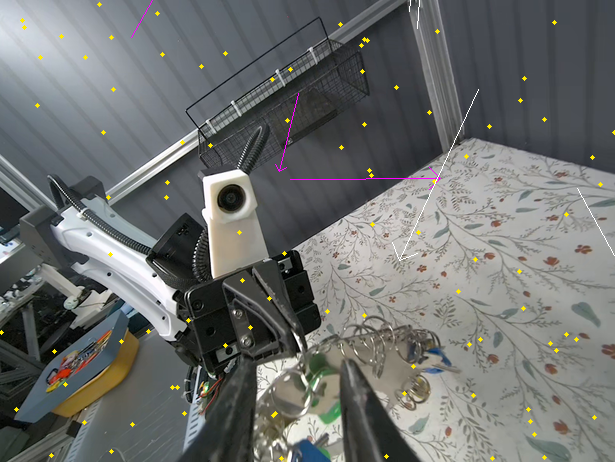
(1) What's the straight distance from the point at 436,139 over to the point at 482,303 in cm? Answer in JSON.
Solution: {"value_cm": 54.8}
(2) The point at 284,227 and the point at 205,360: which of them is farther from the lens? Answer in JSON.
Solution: {"value": "point at 284,227"}
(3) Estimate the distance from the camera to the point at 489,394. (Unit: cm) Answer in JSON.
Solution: {"value_cm": 31.9}
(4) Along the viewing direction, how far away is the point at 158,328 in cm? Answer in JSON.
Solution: {"value_cm": 44.9}
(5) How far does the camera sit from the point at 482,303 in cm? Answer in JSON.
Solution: {"value_cm": 39.6}
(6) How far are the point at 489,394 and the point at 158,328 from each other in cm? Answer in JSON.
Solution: {"value_cm": 49.5}
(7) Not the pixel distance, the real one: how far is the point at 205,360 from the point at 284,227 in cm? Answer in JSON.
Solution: {"value_cm": 60.5}
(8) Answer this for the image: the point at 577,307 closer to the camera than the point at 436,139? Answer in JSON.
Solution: {"value": true}
